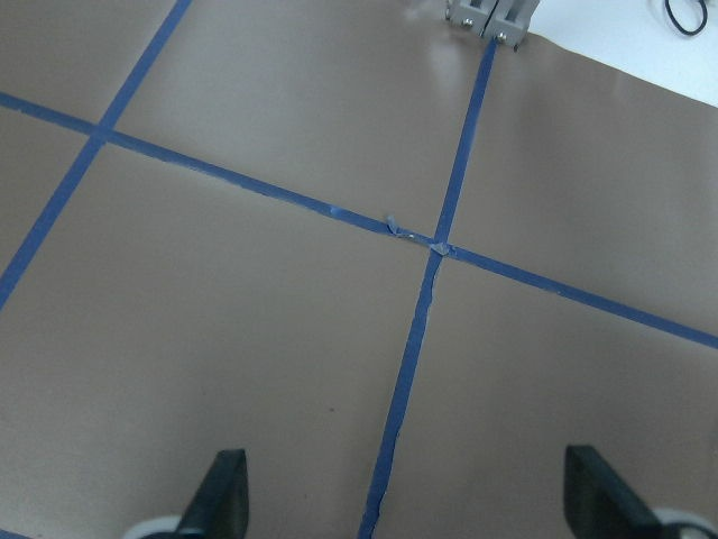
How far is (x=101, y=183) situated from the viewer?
1.126 feet

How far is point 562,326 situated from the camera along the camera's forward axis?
1.199ft

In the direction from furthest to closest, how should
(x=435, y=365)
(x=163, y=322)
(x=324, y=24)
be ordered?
(x=324, y=24) → (x=435, y=365) → (x=163, y=322)

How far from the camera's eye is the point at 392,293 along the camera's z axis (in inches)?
13.84

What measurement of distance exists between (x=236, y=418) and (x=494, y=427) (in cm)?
16.0

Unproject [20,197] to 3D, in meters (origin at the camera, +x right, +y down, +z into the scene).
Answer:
(-0.217, -0.047, 0.330)

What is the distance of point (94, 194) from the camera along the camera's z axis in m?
0.340

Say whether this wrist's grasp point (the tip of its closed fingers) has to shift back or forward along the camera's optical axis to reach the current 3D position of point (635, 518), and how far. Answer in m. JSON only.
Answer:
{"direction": "back", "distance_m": 0.051}

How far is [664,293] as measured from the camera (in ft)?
1.284

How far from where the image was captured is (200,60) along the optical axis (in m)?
0.396

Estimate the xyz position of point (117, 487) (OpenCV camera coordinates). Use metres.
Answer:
(-0.132, 0.116, 0.279)

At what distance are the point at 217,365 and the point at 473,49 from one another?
1.111 feet

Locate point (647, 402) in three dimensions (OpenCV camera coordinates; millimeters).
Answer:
(195, 90, 355)

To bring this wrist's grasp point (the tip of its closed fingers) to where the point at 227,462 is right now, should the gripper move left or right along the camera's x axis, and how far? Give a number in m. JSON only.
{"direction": "left", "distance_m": 0.047}

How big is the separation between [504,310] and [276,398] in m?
0.166

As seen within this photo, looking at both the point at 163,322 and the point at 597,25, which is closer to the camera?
the point at 163,322

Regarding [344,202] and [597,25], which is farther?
[597,25]

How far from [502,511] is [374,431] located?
89 mm

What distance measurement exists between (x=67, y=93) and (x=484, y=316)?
0.329m

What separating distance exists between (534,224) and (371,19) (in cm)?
22.2

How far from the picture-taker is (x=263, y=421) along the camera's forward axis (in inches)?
12.03

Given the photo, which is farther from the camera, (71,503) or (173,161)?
(173,161)

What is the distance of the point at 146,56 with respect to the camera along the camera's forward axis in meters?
0.388

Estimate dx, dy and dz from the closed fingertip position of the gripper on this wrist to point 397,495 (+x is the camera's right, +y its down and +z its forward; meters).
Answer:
(0.008, 0.073, 0.143)

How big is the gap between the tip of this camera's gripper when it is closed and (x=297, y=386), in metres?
0.165

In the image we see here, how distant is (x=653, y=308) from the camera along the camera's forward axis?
0.385 metres

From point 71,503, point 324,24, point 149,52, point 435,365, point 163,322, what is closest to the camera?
point 71,503
